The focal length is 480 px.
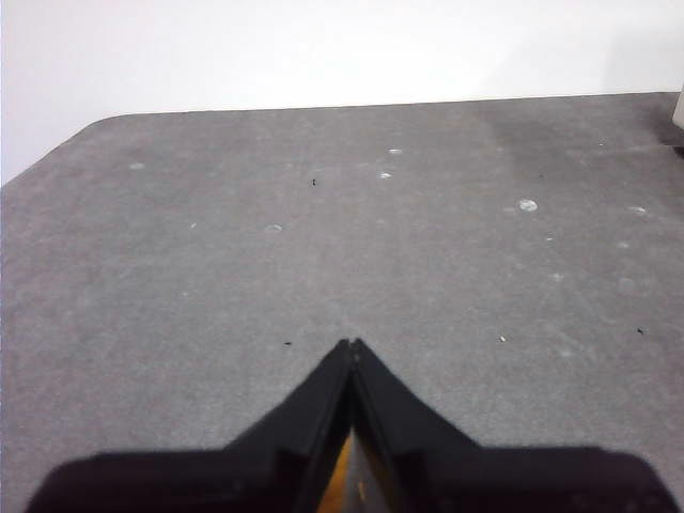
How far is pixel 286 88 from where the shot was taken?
2.376 feet

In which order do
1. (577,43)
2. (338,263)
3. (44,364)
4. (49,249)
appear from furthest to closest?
(577,43) → (49,249) → (338,263) → (44,364)

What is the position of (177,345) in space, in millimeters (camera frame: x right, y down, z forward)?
(-110, 57, 311)

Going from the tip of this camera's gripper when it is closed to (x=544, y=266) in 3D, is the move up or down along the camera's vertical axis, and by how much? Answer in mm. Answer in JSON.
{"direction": "up", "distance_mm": 23}

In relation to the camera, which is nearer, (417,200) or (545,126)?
(417,200)

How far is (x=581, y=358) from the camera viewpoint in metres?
0.286

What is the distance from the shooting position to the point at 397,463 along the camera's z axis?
6.9 centimetres

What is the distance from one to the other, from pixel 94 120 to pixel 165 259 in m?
0.468

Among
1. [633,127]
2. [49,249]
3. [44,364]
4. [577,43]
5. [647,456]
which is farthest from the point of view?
[577,43]

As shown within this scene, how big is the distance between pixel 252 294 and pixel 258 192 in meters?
0.173

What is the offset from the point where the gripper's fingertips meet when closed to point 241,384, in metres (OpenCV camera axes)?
(-0.064, 0.044, 0.158)

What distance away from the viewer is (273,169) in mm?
546

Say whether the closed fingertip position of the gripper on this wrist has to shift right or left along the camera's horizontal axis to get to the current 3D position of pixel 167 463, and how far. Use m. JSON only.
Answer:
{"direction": "left", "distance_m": 0.022}

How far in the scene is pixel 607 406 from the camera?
257 mm

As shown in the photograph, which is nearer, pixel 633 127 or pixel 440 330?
pixel 440 330

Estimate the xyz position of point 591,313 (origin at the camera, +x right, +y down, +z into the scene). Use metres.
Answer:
(0.158, 0.037, 0.319)

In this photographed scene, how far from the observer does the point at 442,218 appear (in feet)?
1.431

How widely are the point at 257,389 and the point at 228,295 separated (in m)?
0.097

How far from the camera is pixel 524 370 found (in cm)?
28.1

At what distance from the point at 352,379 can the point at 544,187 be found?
0.425 m

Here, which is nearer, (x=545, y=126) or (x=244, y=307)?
(x=244, y=307)

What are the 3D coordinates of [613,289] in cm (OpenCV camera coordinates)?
(18.4, 2.2, 34.0)

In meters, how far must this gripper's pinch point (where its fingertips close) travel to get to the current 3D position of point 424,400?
0.157

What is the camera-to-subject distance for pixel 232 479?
0.175 feet

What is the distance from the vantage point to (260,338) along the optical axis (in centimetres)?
31.4

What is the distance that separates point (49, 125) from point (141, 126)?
169 millimetres

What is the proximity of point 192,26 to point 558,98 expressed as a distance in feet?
1.743
